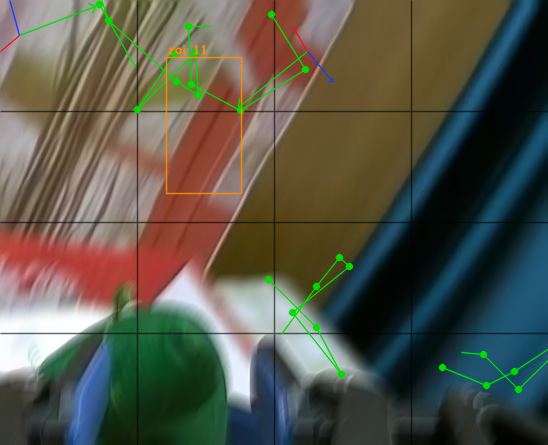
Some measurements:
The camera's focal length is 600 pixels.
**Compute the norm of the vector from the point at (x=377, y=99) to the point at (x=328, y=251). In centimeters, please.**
23

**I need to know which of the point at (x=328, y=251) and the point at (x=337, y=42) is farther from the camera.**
point at (x=328, y=251)

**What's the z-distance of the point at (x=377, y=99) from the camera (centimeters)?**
78

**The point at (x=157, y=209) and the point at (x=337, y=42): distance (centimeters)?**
28

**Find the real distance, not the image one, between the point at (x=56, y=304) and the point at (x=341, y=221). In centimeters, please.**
56

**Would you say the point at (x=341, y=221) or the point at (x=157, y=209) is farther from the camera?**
point at (x=341, y=221)

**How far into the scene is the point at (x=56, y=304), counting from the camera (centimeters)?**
35

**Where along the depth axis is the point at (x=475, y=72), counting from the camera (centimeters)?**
80

